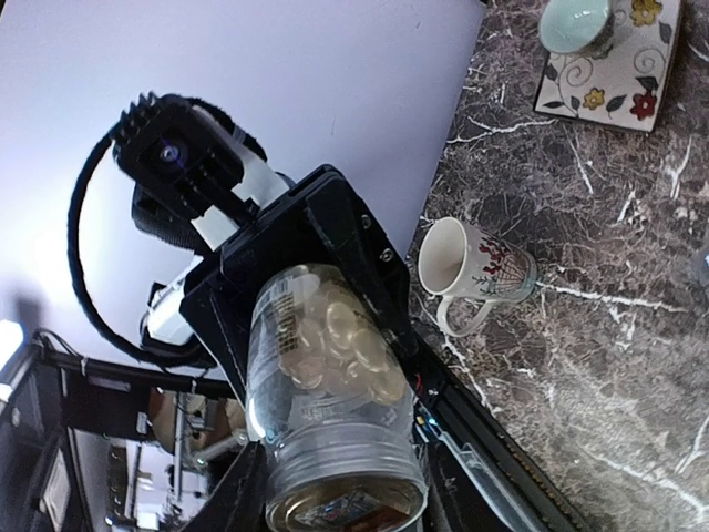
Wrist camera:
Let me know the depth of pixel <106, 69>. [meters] 0.517
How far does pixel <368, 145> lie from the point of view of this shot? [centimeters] 70.9
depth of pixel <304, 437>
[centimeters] 8.2
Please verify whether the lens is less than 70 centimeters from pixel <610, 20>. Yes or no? yes
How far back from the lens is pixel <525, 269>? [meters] 0.440
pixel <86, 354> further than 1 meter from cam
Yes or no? no
